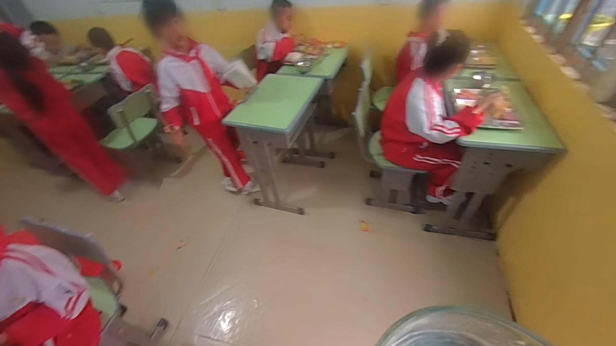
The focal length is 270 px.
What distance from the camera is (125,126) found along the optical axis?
185.9 centimetres

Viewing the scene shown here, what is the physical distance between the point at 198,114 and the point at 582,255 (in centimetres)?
184.4

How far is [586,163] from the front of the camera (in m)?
0.961

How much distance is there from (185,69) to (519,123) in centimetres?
158.4

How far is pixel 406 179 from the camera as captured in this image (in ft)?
5.778

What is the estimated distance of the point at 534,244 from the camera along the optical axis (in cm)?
130.5

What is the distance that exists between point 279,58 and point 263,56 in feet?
0.394

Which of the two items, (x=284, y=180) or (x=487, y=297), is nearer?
(x=487, y=297)

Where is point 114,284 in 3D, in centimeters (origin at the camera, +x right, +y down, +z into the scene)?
(-83.2, 47.9, 115.7)

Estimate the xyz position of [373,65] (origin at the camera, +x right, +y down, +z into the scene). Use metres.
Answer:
(0.544, -0.893, 2.230)

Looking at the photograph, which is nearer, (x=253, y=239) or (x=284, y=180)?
(x=253, y=239)

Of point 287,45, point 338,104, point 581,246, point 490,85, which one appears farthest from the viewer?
point 338,104

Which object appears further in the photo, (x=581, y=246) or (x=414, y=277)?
(x=414, y=277)

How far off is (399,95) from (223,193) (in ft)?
4.889

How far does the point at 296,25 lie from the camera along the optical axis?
217.4 centimetres

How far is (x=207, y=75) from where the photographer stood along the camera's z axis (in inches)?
57.23

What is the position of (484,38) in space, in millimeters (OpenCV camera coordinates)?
(1128, -861, 1722)

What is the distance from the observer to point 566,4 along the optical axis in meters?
1.232

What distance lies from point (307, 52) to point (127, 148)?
157.1 cm

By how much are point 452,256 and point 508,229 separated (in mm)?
339

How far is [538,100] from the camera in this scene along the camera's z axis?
4.243 feet

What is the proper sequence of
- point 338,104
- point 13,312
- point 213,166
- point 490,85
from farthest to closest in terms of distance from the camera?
point 338,104, point 213,166, point 490,85, point 13,312

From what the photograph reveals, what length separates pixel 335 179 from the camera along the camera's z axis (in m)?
2.038
